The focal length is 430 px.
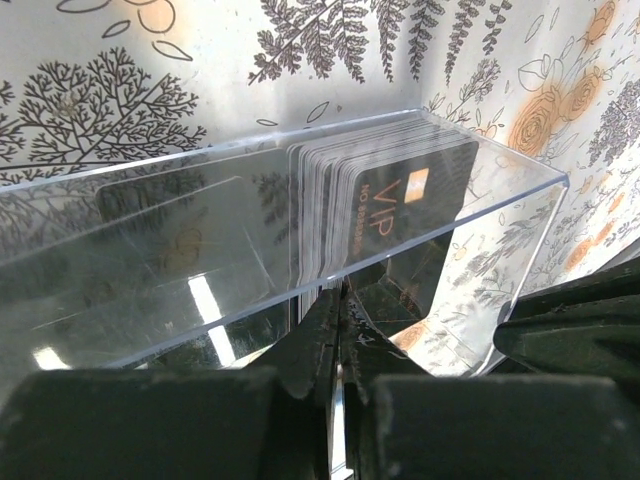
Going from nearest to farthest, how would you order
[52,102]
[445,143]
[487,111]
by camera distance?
1. [52,102]
2. [445,143]
3. [487,111]

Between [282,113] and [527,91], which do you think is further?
[527,91]

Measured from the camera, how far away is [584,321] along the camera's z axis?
4.97 inches

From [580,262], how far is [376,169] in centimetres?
35.4

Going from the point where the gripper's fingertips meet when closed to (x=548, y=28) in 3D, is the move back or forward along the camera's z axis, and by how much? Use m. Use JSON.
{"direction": "forward", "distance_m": 0.031}

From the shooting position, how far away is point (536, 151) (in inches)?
9.18

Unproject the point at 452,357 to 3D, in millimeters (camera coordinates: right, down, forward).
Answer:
(106, 94, 335)

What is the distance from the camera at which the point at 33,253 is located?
0.110 meters

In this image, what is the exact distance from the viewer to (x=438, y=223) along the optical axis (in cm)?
12.6

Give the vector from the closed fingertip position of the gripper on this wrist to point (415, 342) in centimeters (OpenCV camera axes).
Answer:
(5.6, 4.7, 12.9)

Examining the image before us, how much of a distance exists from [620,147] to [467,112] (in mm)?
200

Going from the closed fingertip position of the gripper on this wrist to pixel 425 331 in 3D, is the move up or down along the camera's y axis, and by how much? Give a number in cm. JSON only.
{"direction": "down", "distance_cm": 4.0}

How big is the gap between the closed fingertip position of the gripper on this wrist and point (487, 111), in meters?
0.111

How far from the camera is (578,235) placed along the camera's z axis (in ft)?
1.163

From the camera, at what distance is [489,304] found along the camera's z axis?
0.319 m

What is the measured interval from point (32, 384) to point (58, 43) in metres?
0.084

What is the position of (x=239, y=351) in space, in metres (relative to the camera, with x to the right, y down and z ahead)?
(-0.032, 0.045, 0.175)

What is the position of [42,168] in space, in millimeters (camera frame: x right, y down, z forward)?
(-64, -17, 103)

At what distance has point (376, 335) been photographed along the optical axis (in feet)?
0.326

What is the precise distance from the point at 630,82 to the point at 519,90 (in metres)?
0.121

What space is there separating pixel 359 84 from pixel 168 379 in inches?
4.96

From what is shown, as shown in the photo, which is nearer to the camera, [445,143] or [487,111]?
[445,143]

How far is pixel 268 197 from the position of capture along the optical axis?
0.135 m

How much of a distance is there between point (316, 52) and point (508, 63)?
9.8cm

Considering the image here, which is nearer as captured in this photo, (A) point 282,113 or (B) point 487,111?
(A) point 282,113

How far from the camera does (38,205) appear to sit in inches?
4.17

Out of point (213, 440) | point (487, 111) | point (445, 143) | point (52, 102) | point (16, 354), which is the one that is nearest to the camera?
point (213, 440)
